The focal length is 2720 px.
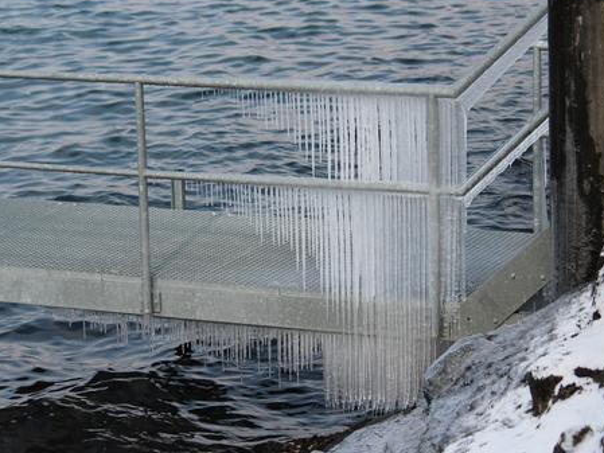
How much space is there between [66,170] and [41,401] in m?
2.48

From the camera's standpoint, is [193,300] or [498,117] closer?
[193,300]

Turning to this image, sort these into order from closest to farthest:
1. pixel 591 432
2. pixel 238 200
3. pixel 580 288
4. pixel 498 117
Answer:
pixel 591 432 → pixel 580 288 → pixel 238 200 → pixel 498 117

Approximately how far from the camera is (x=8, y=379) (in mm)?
15241

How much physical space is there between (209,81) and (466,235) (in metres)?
1.34

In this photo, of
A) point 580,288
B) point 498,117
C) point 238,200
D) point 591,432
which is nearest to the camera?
point 591,432

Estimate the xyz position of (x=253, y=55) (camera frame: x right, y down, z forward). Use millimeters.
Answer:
(-490, -1729, 27491)

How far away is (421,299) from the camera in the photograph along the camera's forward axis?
11564 millimetres

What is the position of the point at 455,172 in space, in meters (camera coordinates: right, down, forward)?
(0.64, -0.22, 11.32)

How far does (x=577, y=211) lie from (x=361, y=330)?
1.53 meters

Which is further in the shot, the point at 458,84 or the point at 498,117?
the point at 498,117

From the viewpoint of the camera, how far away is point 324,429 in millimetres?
13538

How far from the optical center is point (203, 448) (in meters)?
13.3

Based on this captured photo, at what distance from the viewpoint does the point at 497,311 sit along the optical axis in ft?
37.6

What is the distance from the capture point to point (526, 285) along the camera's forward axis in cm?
1153

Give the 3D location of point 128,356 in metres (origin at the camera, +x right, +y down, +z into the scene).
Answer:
(-1.00, 0.75, 15.64)

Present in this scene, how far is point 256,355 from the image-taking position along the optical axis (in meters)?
15.1

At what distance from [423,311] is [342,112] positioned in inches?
36.1

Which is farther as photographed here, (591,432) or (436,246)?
(436,246)

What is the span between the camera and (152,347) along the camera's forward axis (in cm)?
1570

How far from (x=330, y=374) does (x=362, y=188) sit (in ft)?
3.49

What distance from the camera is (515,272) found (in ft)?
37.7

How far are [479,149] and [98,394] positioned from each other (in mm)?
7800
